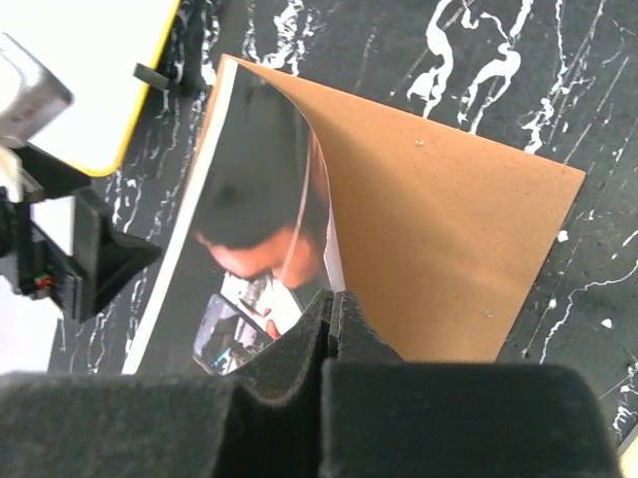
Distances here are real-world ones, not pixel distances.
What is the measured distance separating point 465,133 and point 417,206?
5.1 centimetres

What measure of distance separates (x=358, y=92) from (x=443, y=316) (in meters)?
0.161

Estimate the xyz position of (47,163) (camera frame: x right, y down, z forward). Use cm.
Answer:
(-20.0, -5.6, 34.9)

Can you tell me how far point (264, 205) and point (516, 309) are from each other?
0.204 m

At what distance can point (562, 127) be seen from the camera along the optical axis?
0.737 feet

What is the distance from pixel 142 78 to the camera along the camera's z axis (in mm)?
413

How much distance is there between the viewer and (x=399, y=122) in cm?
28.4

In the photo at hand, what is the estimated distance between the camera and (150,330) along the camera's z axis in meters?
0.453

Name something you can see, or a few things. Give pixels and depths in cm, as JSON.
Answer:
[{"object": "brown board", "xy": [436, 242], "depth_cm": 26.4}]

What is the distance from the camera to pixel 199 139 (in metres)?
0.414

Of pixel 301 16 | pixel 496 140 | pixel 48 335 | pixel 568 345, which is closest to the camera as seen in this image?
pixel 568 345

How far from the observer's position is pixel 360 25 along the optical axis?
12.12 inches

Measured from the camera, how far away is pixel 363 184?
0.300 metres

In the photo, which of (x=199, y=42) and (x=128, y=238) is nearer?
(x=128, y=238)

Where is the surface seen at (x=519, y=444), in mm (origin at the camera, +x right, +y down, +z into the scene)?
(14, 14, 29)

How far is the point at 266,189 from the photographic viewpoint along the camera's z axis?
356 millimetres

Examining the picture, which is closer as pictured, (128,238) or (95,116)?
(128,238)

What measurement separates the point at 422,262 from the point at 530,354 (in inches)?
3.16
